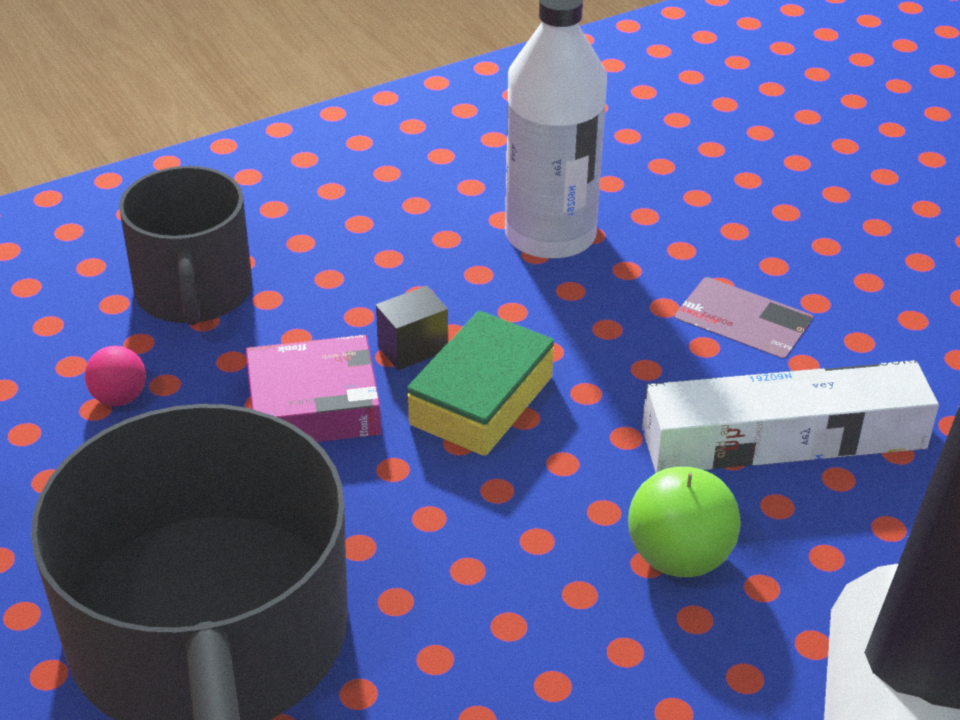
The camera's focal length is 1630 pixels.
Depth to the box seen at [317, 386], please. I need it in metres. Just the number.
1.070

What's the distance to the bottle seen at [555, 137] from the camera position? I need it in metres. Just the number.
1.146

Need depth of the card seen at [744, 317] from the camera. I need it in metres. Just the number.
1.167

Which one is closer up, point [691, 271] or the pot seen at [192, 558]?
pot seen at [192, 558]

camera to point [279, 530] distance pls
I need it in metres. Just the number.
1.006

